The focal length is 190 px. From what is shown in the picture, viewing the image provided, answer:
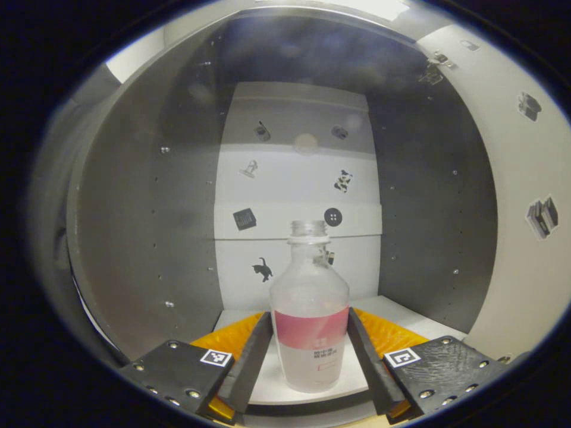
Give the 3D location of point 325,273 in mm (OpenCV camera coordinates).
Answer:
(25, 45, 118)

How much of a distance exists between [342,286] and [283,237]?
26.6 centimetres

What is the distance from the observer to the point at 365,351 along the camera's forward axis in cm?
7.3

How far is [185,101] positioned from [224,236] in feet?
0.926

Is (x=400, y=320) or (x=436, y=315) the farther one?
(x=400, y=320)

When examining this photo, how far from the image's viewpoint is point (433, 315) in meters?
0.205

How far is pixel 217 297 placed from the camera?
0.329 meters

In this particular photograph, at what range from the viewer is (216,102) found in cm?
28.7

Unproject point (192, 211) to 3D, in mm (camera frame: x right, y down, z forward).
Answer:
(-133, -4, 248)

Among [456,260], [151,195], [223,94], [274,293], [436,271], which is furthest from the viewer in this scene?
[223,94]

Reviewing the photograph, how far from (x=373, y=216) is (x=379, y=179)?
0.102 metres

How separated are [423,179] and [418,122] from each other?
0.423ft

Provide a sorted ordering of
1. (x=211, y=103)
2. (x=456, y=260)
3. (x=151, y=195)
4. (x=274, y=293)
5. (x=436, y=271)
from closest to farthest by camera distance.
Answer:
(x=274, y=293) < (x=151, y=195) < (x=456, y=260) < (x=436, y=271) < (x=211, y=103)

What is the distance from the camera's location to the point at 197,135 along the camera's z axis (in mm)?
237

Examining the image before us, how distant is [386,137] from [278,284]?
0.427 m

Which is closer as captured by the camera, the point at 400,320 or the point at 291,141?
the point at 400,320

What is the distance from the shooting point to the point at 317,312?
0.102 metres

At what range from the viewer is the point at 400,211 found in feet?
1.099

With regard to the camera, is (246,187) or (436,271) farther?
(246,187)

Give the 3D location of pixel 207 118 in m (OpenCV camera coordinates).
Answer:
(-0.137, -0.181, 0.265)

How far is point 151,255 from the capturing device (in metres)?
0.137

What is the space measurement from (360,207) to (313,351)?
36.1 cm

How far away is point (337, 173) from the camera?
0.405 meters
